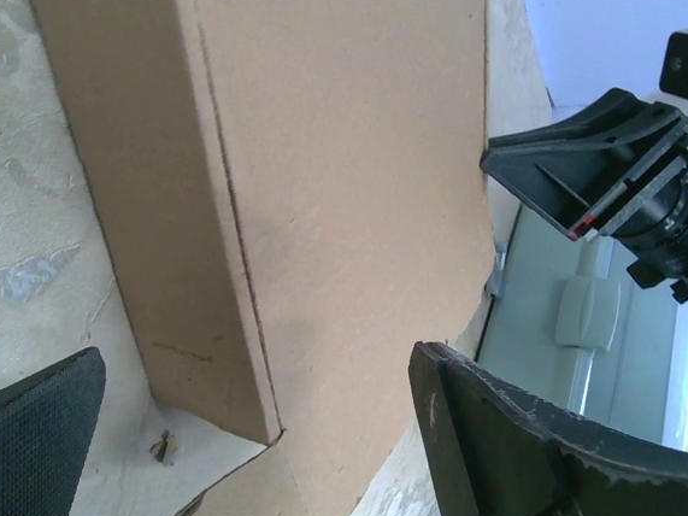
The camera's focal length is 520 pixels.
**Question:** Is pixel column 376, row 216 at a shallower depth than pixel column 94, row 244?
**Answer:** No

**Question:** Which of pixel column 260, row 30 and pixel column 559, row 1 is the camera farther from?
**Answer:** Pixel column 559, row 1 is the more distant one.

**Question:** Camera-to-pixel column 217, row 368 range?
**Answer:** About 17.0 centimetres from the camera.

